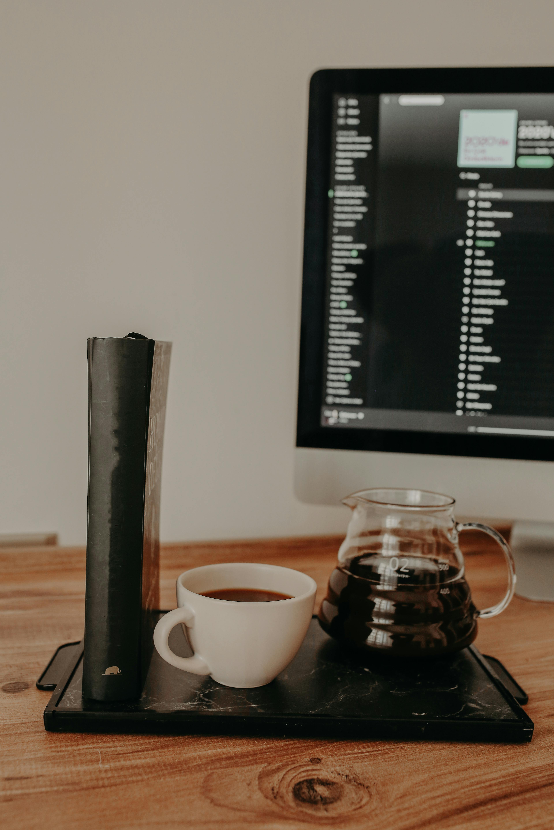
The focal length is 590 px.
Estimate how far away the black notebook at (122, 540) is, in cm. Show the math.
Edges: (129, 334), (125, 699)
Actual span ≈ 21.8 cm
Span in the image = sqrt((129 - 125)^2 + (699 - 334)^2) = 365 px
Depth = focal length * actual span / span in the image = 590 * 21.8 / 365 = 35.2 cm
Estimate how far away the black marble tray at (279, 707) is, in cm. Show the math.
Edges: (45, 670), (510, 682)
Actual span ≈ 28.7 cm
Span in the image = sqrt((510 - 45)^2 + (682 - 670)^2) = 465 px
Depth = focal length * actual span / span in the image = 590 * 28.7 / 465 = 36.4 cm
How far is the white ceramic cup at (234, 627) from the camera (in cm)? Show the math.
Edges: (155, 626), (308, 626)
Actual span ≈ 9.5 cm
Span in the image = 308 - 155 = 153 px
Depth = focal length * actual span / span in the image = 590 * 9.5 / 153 = 36.6 cm
